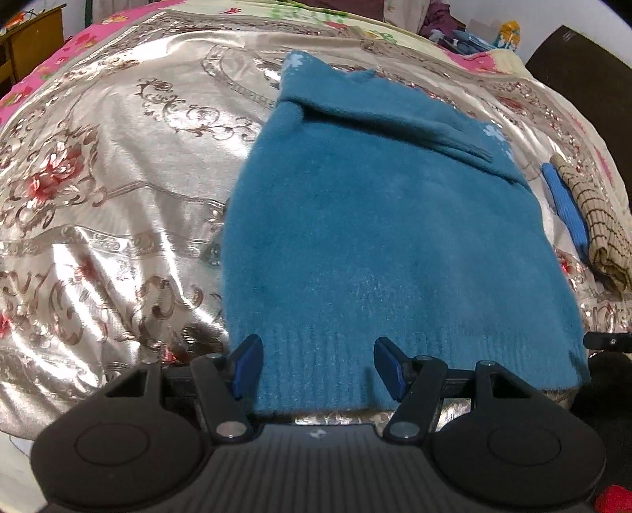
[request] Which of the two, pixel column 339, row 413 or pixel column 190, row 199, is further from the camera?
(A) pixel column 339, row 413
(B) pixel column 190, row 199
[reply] (B) pixel column 190, row 199
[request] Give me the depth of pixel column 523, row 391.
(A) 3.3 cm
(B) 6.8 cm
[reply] (B) 6.8 cm
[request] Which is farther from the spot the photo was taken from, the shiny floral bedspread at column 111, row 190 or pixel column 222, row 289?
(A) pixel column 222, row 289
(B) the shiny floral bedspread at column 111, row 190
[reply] (B) the shiny floral bedspread at column 111, row 190
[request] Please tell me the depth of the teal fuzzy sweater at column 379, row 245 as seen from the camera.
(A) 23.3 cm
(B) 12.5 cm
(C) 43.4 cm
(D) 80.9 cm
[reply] (A) 23.3 cm
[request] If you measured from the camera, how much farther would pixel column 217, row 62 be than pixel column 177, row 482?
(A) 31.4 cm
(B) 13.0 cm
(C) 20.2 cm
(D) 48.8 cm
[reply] (A) 31.4 cm
